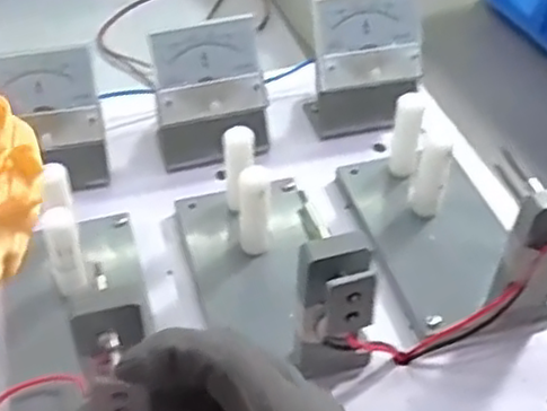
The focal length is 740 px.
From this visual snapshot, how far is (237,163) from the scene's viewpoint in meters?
0.381

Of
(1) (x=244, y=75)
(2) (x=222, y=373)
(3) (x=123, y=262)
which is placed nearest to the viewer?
(2) (x=222, y=373)

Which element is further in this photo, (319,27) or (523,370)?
(319,27)

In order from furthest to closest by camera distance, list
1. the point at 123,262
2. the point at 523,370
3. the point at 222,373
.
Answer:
the point at 123,262 > the point at 523,370 > the point at 222,373

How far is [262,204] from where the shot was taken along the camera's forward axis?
35.6 cm

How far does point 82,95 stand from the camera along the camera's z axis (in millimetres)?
404

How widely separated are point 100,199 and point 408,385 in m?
0.197

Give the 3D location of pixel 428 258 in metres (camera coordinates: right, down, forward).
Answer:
(0.081, 0.027, 0.402)

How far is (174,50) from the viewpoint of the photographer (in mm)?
417

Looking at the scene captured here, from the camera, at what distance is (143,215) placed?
1.363 ft

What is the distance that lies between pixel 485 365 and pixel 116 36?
0.438 meters

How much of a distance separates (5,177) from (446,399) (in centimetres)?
21.1

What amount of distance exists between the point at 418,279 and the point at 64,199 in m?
0.188

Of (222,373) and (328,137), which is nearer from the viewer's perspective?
(222,373)

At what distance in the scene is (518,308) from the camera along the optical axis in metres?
0.361

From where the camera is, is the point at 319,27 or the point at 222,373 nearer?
the point at 222,373

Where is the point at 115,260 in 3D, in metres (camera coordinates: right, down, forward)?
(-0.083, 0.029, 0.385)

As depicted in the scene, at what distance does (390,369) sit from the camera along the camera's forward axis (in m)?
0.348

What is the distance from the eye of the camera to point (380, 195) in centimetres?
42.9

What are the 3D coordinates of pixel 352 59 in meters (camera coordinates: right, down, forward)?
(0.047, -0.088, 0.447)

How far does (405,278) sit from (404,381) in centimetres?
7.2

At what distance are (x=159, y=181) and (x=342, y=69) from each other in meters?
0.126

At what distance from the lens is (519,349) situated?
35.5 centimetres
